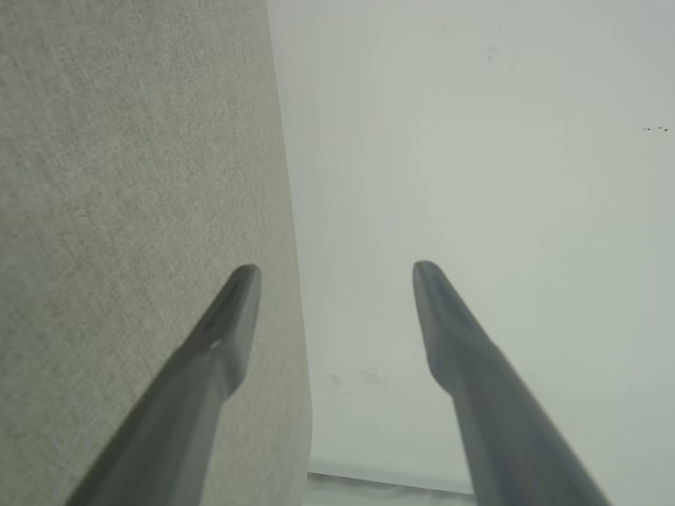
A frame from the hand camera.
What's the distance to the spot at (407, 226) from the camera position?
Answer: It's roughly 695 millimetres from the lens.
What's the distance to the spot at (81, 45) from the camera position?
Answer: It's roughly 136 millimetres from the lens.
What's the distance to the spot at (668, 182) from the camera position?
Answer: It's roughly 583 millimetres from the lens.
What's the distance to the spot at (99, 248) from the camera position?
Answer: It's roughly 152 millimetres from the lens.
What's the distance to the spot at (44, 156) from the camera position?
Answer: It's roughly 127 millimetres from the lens.
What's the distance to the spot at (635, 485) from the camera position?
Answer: It's roughly 968 millimetres from the lens.
